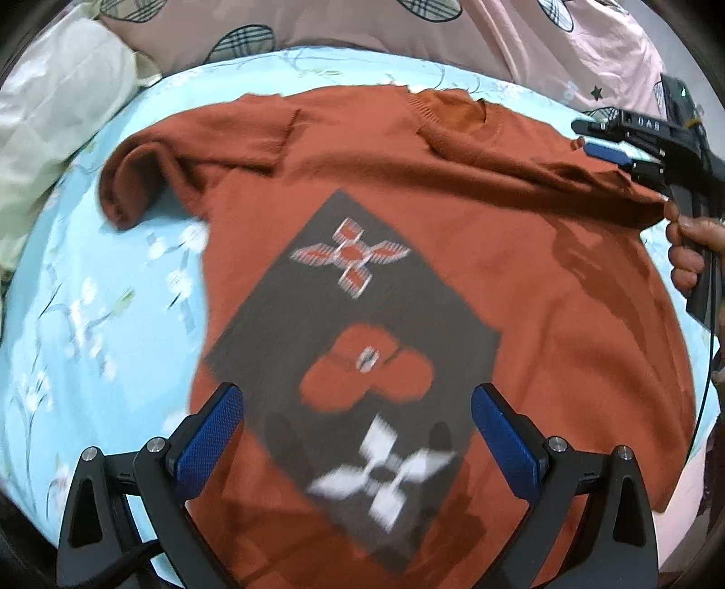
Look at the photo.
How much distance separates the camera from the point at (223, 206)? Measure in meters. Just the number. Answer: 0.170
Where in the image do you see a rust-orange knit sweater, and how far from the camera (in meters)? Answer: (567, 317), 0.169 meters
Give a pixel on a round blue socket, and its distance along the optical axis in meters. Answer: not visible
